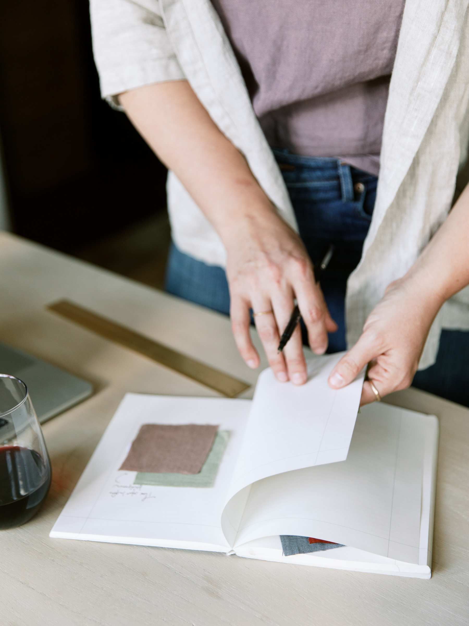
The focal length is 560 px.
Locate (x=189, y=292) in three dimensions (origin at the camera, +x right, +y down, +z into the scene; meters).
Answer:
(-0.09, -0.04, 1.10)

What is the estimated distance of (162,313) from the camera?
98 centimetres

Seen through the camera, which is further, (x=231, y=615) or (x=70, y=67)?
(x=70, y=67)

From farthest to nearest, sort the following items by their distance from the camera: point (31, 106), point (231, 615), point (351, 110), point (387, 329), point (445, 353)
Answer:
point (31, 106), point (445, 353), point (351, 110), point (387, 329), point (231, 615)

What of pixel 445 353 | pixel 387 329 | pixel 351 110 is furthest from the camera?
pixel 445 353

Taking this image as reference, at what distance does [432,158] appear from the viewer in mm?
728

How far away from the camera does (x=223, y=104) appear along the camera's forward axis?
0.80m

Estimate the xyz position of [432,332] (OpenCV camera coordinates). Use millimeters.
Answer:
(286, 28, 816)

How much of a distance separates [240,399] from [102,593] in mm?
308

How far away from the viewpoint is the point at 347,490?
569mm

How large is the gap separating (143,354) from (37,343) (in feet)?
0.58

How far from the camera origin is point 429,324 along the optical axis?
2.25 ft

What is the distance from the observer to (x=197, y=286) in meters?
1.08

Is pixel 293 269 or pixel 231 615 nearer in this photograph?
pixel 231 615

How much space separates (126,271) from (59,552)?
2620 mm

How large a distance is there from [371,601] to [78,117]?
10.2ft

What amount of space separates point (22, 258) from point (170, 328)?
43 centimetres

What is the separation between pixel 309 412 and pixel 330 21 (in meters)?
0.49

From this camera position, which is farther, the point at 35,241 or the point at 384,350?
the point at 35,241

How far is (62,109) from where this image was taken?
3.04 meters

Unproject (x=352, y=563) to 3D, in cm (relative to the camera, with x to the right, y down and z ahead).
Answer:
(11, 23, 52)

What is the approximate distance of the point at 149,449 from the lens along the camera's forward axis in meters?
0.66

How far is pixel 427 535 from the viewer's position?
0.54 m
